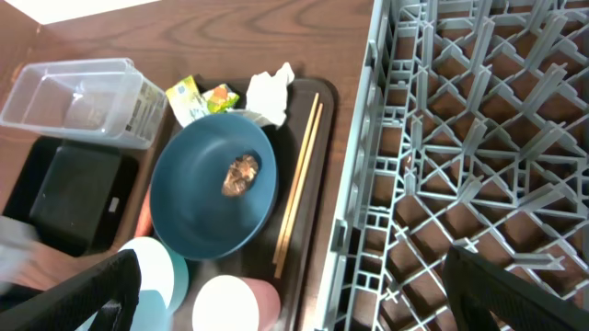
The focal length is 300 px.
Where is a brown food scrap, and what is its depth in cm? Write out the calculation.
Location: (242, 173)
Endpoints: (233, 196), (248, 156)
Span in pixels = sqrt((248 - 233)^2 + (196 - 156)^2) = 43 px
Real span: about 6.0 cm
Distance from the camera = focal length * real span / span in pixels = 300 * 6.0 / 43 = 41.9 cm
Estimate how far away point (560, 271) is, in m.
0.272
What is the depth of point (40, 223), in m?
0.574
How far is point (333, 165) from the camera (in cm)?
39.2
